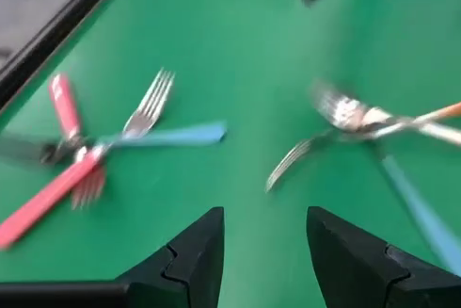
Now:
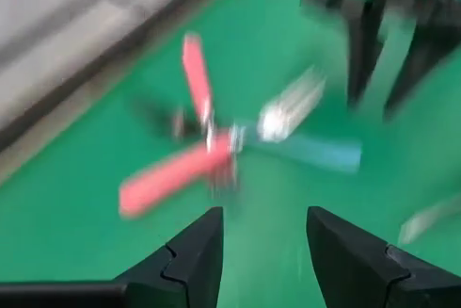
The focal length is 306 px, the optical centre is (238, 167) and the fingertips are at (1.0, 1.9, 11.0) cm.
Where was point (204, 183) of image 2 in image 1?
[72, 196]
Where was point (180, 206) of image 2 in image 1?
[53, 224]
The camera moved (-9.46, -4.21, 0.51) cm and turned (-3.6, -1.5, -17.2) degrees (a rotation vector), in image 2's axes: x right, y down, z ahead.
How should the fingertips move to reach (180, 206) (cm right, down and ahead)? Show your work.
Match in image 1: (53, 224)
Lens distortion: small
With the camera's turn undone = (53, 224) rotated by (3.6, 1.5, 17.2) degrees = (59, 149)
Parallax in x = 59 - 180 = -121 px
Pixels from centre = 59 - 238 = -179 px
Depth = (focal length * move right - pixels from centre * move ahead) / parallax = (306 * (-9.46) - (-179) * 0.51) / (-121) = (-2894.76 - (-91.29)) / (-121) = -2803.47 / (-121) = 23.2 cm
Right of the camera = (x - centre x) * depth / focal length = (180 - 238) * 23.2 / 306 = -4.4 cm
Down from the camera = (y - centre y) * depth / focal length = (206 - 167) * 23.2 / 306 = 3.0 cm
From the fingertips = (right, down, depth) - fingertips = (-4.4, 3.0, 23.2) - (1.0, 1.9, 11.0) = (-5.4, 1.1, 12.2) cm
Would closing now pinch that exact spot? no
